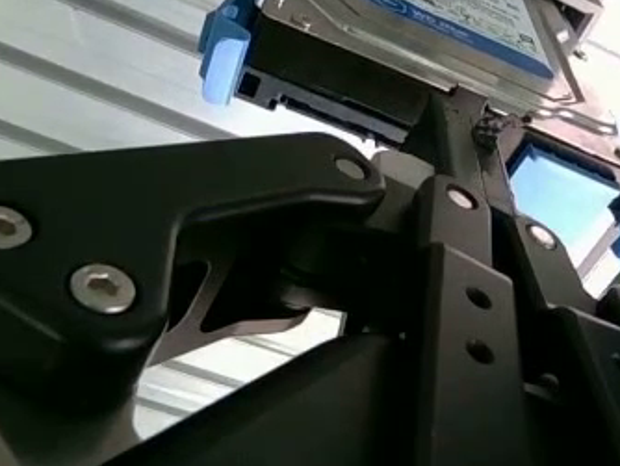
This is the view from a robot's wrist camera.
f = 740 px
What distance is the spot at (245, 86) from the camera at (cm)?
Approximately 16.7 cm
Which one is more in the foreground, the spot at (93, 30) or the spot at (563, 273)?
The spot at (563, 273)
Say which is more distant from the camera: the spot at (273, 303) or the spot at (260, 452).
The spot at (273, 303)
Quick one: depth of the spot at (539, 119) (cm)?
Approximately 17.0 cm
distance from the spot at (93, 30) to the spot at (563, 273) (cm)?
Approximately 27.0 cm
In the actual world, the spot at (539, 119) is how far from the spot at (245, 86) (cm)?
Approximately 6.9 cm
